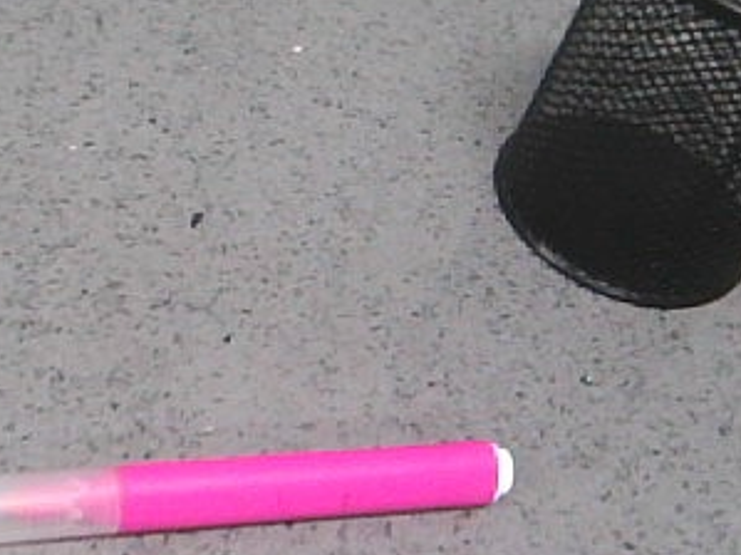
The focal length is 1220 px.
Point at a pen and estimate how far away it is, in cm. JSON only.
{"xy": [283, 486], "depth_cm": 27.7}
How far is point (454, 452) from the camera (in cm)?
29.2
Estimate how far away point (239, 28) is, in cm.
40.2
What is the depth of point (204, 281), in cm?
33.0
